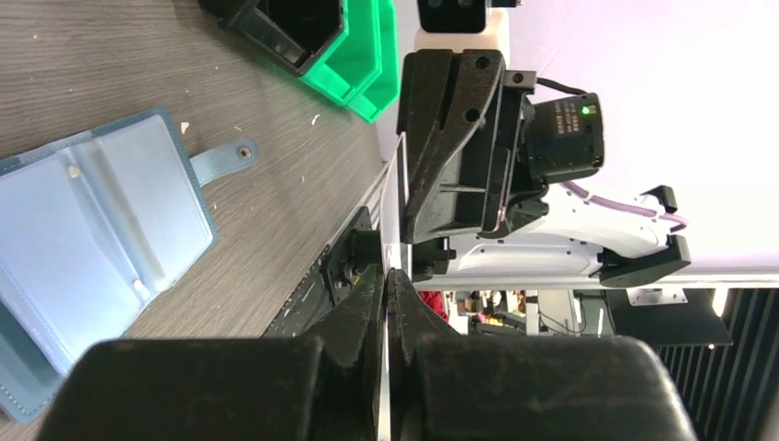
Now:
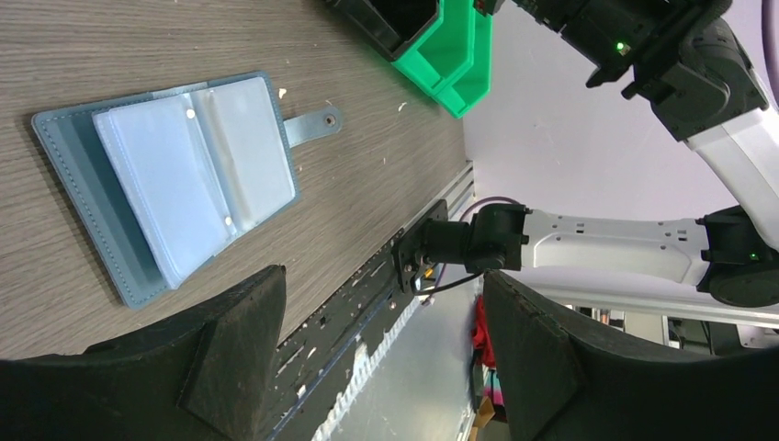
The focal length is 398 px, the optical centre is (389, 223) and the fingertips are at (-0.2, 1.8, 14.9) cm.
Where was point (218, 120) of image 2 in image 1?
[111, 173]
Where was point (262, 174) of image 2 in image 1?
[172, 225]
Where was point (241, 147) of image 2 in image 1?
[143, 199]
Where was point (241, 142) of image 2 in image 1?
[143, 193]
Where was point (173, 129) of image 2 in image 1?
[52, 194]
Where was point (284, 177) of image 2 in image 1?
[198, 222]
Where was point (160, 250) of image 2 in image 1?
[55, 348]
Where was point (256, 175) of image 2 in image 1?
[165, 226]
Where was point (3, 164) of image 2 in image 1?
out of view
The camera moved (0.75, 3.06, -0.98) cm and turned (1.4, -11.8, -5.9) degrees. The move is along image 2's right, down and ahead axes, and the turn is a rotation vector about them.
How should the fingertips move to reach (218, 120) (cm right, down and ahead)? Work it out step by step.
Same point in image 1: (111, 173)
Lens distortion: small
Corrected for the turn = (111, 173) rotated by (-1.4, 11.8, 5.9) degrees = (225, 166)
Shift in y = 166 − 120 = 46 px
Pixels from centre = 166 − 223 = -57 px
Depth = (focal length × move down − pixels from centre × move ahead) ÷ shift = (398 × 3.06 − (-57) × (-0.98)) ÷ 46 = (1217.88 − 55.86) ÷ 46 = 1162.02 ÷ 46 = 25.3 cm
Right of the camera = (x − centre x) × depth ÷ focal length = (218 − 389) × 25.3 ÷ 398 = -10.9 cm
Down from the camera = (y − centre y) × depth ÷ focal length = (120 − 223) × 25.3 ÷ 398 = -6.5 cm
From the fingertips = (right, down, depth) − fingertips = (-10.9, -6.5, 25.3) − (-0.2, 1.8, 14.9) = (-10.7, -8.3, 10.4) cm
Between the fingers? no
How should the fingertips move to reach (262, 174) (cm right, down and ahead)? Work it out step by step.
Same point in image 1: (172, 225)
Lens distortion: small
Corrected for the turn = (172, 225) rotated by (-1.4, 11.8, 5.9) degrees = (269, 218)
Shift in y = 218 − 174 = 44 px
Pixels from centre = 218 − 223 = -5 px
Depth = (focal length × move down − pixels from centre × move ahead) ÷ shift = (398 × 3.06 − (-5) × (-0.98)) ÷ 44 = (1217.88 − 4.9) ÷ 44 = 1212.98 ÷ 44 = 27.6 cm
Right of the camera = (x − centre x) × depth ÷ focal length = (262 − 389) × 27.6 ÷ 398 = -8.8 cm
Down from the camera = (y − centre y) × depth ÷ focal length = (174 − 223) × 27.6 ÷ 398 = -3.4 cm
From the fingertips = (right, down, depth) − fingertips = (-8.8, -3.4, 27.6) − (-0.2, 1.8, 14.9) = (-8.6, -5.2, 12.7) cm
Between the fingers? no
